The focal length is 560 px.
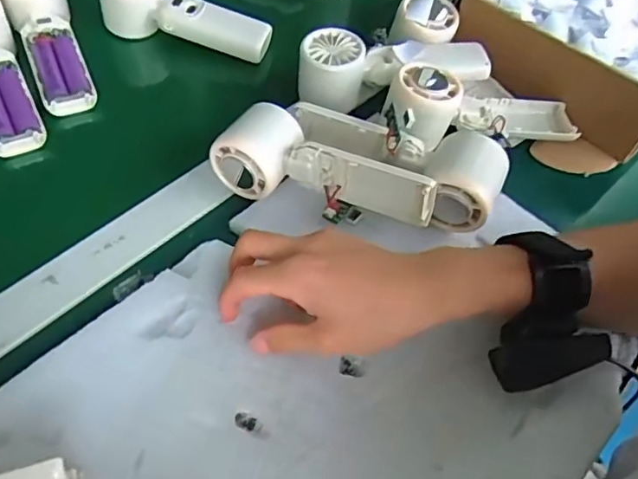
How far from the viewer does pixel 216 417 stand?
0.334m

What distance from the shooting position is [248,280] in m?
0.343

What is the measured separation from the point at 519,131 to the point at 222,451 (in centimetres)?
34.1

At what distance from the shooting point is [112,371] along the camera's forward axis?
0.339 m

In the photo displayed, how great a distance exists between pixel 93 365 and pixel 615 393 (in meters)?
0.334

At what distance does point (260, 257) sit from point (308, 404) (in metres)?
0.096

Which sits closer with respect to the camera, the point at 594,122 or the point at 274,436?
the point at 274,436

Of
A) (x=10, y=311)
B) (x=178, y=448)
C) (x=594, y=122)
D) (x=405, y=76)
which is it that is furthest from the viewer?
(x=594, y=122)

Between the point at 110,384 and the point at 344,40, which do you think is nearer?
the point at 110,384

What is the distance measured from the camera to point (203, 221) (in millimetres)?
418

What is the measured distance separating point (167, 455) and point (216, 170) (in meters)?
0.207

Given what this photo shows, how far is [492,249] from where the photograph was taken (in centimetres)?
34.8

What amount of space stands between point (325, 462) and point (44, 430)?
161 mm

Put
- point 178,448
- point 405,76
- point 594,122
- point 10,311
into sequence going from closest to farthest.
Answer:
point 178,448
point 10,311
point 405,76
point 594,122

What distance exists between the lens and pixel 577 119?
0.503 m

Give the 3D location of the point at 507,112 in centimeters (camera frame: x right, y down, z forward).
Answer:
(16.7, -11.3, 50.1)

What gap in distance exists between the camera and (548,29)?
1.627ft

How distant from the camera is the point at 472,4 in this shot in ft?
1.627

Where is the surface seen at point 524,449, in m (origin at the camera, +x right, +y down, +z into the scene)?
(0.122, 0.125, 0.339)

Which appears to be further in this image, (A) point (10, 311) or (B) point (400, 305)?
(A) point (10, 311)

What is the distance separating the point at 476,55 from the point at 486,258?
23.3cm

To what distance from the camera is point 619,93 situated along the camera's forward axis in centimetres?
46.2

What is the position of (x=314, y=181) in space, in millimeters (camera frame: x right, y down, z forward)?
(-4, -43, 415)
